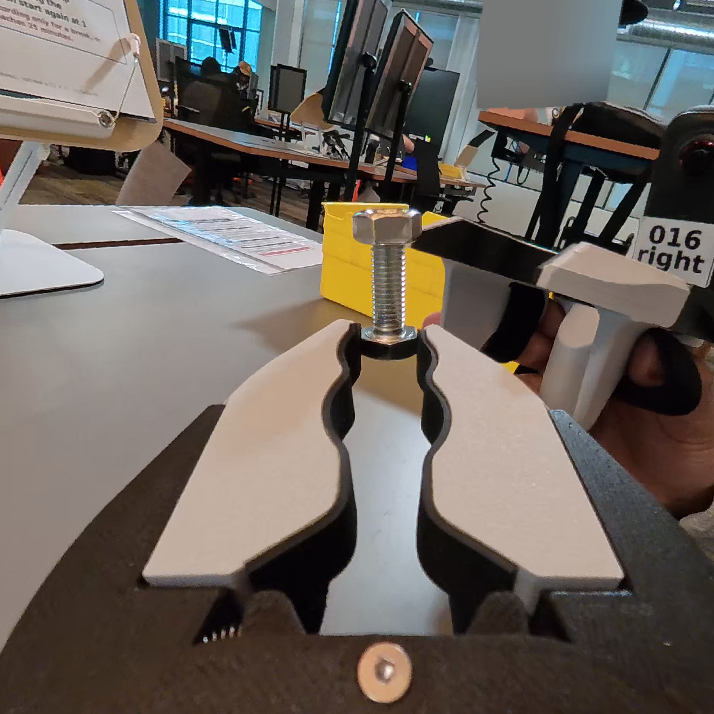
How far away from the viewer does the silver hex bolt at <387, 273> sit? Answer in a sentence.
In this image, the depth of the silver hex bolt at <387, 273> is roughly 12.5 centimetres.

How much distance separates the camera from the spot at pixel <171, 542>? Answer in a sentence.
From the viewpoint of this photo, the spot at pixel <171, 542> is 7.0 centimetres away.

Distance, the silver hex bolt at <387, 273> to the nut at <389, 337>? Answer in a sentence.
distance from the silver hex bolt at <387, 273> to the nut at <389, 337> is roughly 1.9 centimetres

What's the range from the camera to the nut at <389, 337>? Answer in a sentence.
From where the picture was taken, the nut at <389, 337> is about 13.2 centimetres away.

